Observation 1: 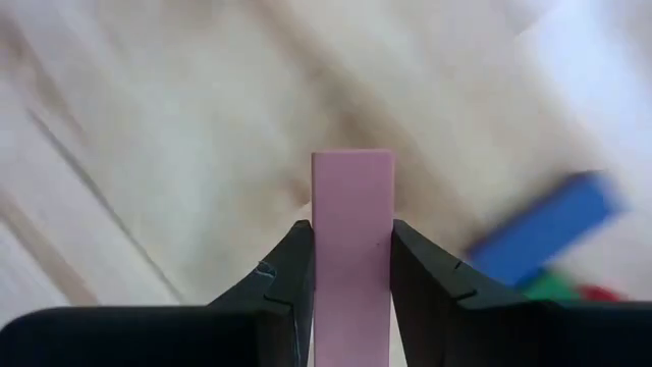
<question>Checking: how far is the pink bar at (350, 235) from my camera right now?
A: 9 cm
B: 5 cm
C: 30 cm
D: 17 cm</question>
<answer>A</answer>
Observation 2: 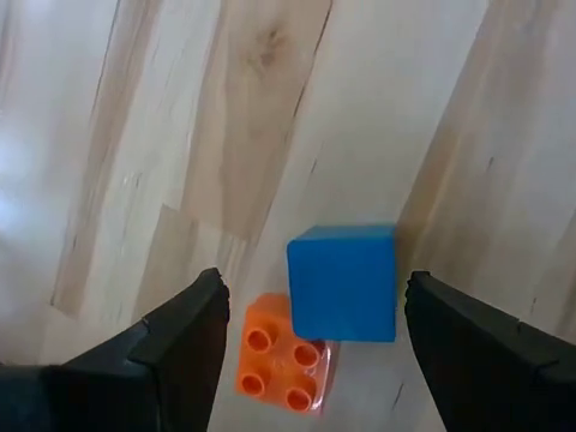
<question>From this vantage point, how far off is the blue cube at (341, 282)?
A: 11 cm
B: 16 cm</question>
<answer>A</answer>
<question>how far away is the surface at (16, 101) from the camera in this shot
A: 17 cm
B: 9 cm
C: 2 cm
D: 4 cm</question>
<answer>A</answer>
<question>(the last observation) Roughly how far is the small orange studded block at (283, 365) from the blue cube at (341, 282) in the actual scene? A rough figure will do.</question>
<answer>4 cm.</answer>
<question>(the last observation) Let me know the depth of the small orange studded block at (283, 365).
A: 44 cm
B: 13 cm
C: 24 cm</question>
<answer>B</answer>
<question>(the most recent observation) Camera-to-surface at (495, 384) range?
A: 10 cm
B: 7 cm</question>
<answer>B</answer>
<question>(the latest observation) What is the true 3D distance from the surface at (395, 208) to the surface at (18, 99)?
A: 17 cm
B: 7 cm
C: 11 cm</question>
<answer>A</answer>
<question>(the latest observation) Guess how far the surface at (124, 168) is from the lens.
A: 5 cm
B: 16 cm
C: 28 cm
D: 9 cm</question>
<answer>B</answer>
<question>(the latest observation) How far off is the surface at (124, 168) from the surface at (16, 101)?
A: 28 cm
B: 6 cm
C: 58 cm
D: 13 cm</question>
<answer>B</answer>
